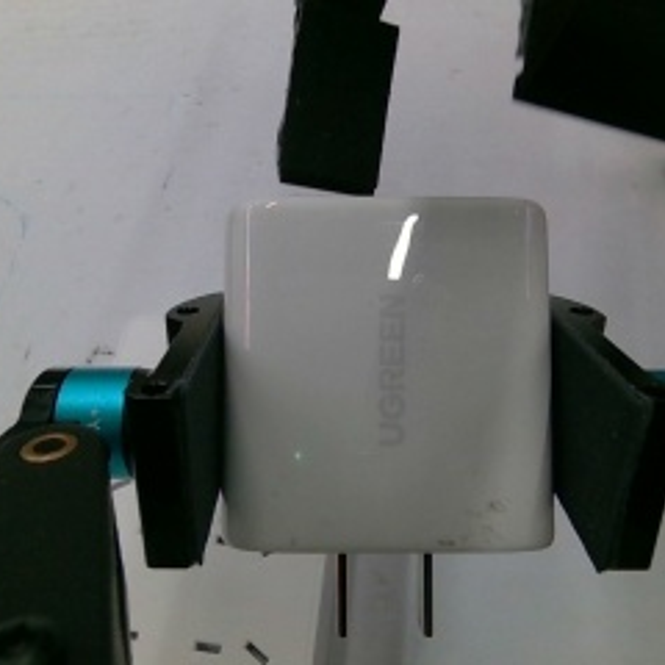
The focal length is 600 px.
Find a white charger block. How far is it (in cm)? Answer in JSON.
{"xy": [386, 292], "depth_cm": 7.7}
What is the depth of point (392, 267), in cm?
7.7
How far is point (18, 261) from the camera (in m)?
0.28
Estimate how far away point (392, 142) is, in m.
0.29
